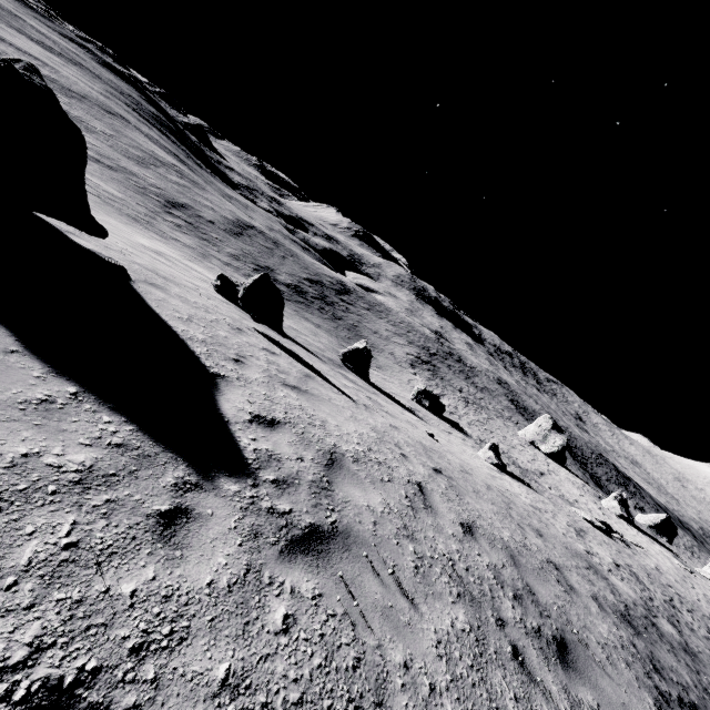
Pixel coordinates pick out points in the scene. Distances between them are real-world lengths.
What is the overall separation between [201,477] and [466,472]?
32.2ft

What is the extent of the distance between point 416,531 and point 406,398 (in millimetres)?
22453

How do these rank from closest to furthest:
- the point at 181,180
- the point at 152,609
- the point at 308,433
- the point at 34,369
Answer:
1. the point at 152,609
2. the point at 34,369
3. the point at 308,433
4. the point at 181,180

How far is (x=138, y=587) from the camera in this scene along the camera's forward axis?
2.14m

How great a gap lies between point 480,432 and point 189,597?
3725 centimetres

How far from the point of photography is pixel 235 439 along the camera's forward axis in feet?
13.6

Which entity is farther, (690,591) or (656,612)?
(690,591)

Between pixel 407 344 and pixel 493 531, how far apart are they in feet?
171

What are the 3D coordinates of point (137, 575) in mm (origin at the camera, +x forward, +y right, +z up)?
(2199, -1350, -1364)

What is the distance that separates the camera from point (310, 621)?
266cm

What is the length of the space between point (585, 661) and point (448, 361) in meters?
65.1

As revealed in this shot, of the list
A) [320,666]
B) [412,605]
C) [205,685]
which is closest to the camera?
[205,685]

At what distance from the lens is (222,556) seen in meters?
2.69

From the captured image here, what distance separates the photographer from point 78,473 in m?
2.55

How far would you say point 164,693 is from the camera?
1.79 m

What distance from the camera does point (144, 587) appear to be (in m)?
2.17

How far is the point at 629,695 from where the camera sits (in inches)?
197

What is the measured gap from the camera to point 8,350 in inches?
123

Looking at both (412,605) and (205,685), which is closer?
(205,685)

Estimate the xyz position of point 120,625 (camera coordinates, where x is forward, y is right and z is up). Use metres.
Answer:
(1.93, -1.27, -1.47)

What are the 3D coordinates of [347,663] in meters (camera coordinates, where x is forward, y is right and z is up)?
(2.57, -0.05, -2.24)

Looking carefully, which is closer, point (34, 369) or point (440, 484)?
point (34, 369)

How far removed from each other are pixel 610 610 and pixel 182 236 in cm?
3427
